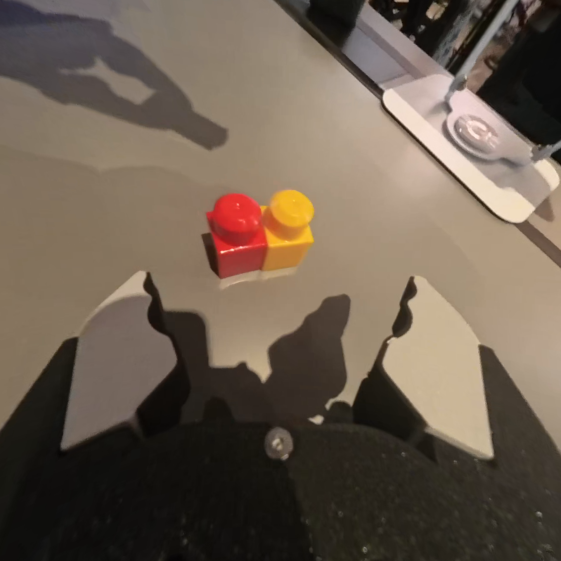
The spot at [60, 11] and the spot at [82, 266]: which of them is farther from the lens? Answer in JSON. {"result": "spot at [60, 11]"}
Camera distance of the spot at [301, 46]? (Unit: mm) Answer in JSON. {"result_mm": 309}
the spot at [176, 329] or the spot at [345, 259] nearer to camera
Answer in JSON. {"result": "spot at [176, 329]"}
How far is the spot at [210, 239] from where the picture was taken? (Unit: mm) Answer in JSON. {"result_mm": 182}
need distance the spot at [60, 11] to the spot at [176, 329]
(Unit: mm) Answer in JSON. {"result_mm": 355}
